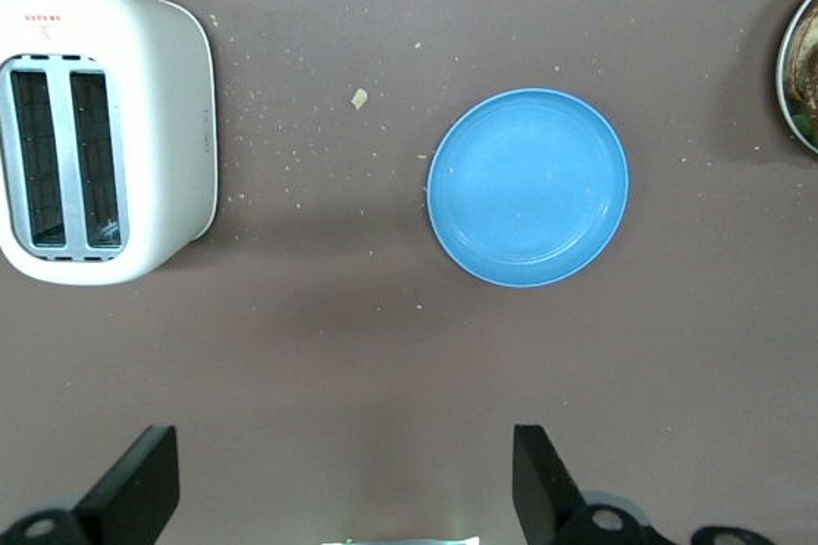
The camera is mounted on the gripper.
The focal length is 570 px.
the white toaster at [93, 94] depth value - 42.3 centimeters.
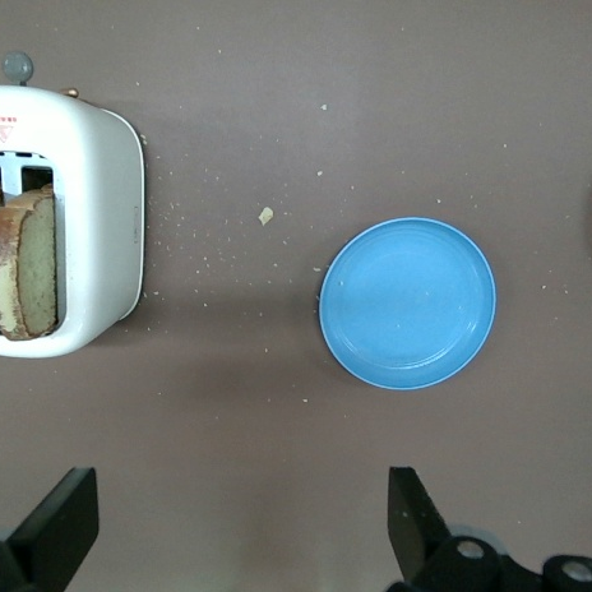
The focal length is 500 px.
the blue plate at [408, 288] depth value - 56.5 centimeters.
